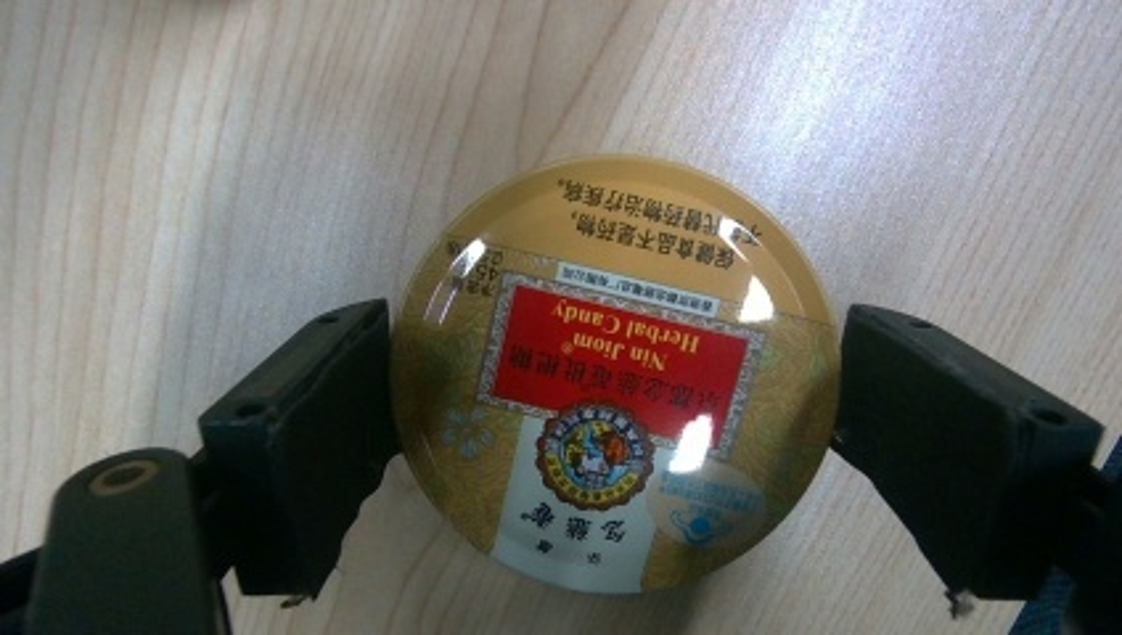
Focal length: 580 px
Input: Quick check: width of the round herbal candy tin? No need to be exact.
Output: 0.06m
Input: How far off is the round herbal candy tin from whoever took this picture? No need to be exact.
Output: 0.08m
